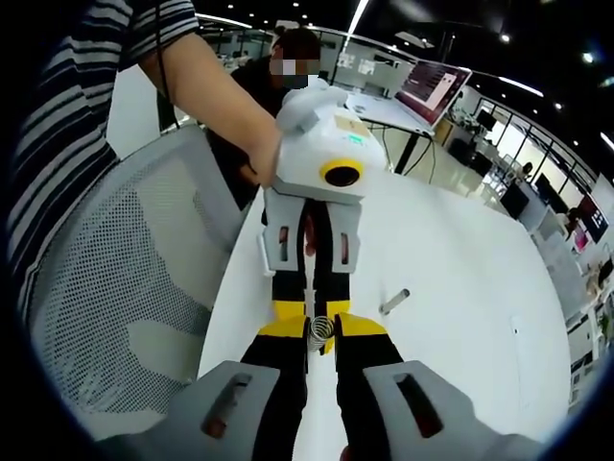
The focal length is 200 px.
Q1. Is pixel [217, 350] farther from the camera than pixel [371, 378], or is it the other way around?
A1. Pixel [217, 350], it's more distant.

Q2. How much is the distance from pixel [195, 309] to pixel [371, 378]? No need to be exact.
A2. roughly 25 centimetres

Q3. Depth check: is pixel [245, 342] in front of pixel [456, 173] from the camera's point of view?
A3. yes

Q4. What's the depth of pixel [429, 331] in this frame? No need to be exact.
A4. Pixel [429, 331] sits about 24 centimetres away.

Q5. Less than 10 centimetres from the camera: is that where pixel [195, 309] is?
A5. no

